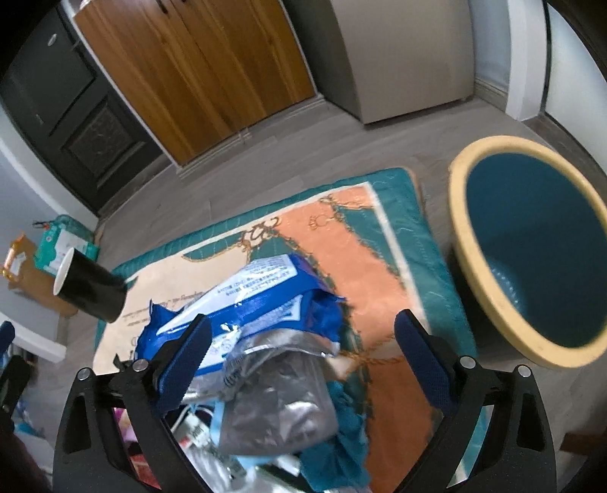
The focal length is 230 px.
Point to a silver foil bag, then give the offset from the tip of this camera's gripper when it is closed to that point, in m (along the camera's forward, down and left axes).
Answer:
[280,398], offset (-0.016, 0.047, 0.014)

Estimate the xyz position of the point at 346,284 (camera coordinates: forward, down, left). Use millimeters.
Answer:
(190, 27, -35)

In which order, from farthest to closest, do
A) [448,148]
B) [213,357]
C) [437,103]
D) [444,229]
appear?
[437,103] > [448,148] > [444,229] > [213,357]

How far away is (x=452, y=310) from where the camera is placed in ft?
0.477

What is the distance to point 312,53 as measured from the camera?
603 millimetres

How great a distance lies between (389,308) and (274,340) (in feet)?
0.302

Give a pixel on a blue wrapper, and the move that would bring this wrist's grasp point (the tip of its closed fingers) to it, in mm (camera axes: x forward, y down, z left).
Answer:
(246, 303), offset (18, -2, 39)

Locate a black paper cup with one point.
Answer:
(89, 292)

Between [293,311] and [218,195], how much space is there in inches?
27.03

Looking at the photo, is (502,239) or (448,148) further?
(448,148)

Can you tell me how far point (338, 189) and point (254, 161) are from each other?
2.007 feet

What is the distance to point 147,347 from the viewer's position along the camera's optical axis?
0.137 m

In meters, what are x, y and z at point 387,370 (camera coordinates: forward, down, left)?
(0.145, 0.086, -0.060)

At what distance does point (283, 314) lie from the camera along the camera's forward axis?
13.5cm

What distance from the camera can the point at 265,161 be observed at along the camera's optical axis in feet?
2.403

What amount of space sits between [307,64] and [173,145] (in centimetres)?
56.5

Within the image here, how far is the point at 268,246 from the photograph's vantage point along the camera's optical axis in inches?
9.37

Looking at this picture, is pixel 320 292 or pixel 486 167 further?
pixel 486 167

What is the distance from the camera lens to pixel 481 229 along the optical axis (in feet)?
0.900

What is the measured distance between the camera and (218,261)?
251 mm
